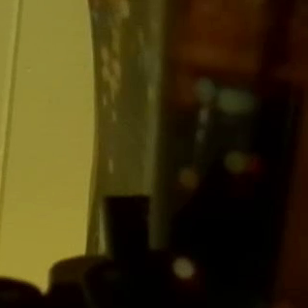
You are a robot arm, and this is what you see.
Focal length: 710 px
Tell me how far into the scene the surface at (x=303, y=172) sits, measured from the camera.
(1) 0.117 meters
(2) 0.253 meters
1
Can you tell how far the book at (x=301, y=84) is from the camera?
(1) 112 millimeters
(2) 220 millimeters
1
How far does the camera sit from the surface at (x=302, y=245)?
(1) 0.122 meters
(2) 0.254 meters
1
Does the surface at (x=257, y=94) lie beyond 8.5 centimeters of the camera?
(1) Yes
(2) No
1
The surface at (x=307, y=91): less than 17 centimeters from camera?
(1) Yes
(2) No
1
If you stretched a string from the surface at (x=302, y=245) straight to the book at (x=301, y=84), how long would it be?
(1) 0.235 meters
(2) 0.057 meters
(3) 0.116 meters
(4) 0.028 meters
4
